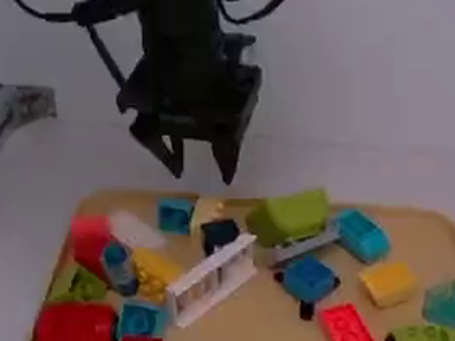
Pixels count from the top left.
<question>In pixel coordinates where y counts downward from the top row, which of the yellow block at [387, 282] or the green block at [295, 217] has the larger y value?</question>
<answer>The yellow block</answer>
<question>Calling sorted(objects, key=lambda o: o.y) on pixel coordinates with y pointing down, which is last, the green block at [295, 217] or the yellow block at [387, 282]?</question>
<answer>The yellow block</answer>
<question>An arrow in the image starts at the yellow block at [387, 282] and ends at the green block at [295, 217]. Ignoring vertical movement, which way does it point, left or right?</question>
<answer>Left</answer>
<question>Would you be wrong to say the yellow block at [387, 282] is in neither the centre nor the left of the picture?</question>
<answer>No</answer>
